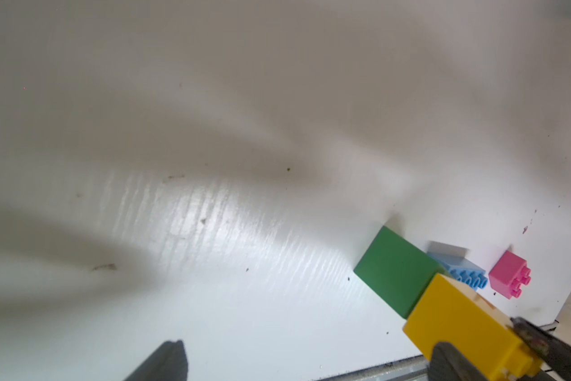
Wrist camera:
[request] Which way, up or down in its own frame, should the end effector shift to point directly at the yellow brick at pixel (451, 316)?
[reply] down
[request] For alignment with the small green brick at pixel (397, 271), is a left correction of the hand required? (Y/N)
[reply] N
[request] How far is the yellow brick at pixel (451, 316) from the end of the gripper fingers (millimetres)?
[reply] roughly 79 millimetres
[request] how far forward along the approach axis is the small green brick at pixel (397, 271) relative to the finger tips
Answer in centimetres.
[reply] roughly 6 centimetres
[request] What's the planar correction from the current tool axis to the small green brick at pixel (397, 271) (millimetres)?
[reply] right 48 millimetres, down 22 millimetres
